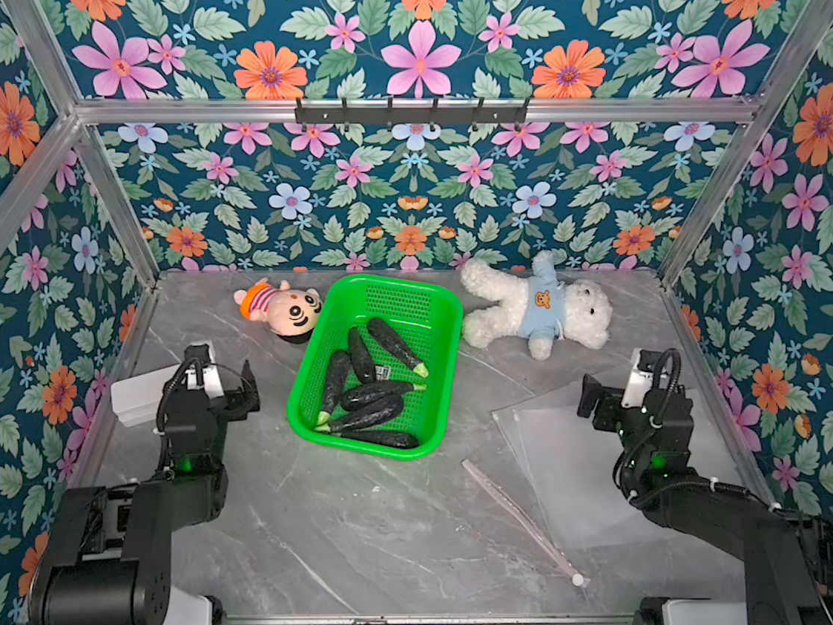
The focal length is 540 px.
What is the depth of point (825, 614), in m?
0.438
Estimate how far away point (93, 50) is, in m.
0.877
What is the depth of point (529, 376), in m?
1.055
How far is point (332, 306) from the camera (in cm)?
105.9
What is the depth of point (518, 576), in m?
0.827
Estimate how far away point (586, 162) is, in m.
1.050
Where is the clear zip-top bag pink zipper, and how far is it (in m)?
(538, 532), 0.861 m
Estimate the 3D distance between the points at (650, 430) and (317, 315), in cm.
60.7
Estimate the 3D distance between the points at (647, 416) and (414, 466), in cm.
38.9
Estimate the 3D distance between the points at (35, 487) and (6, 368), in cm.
20.8
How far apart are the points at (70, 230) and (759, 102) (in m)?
1.227
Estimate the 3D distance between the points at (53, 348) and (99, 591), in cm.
62.4
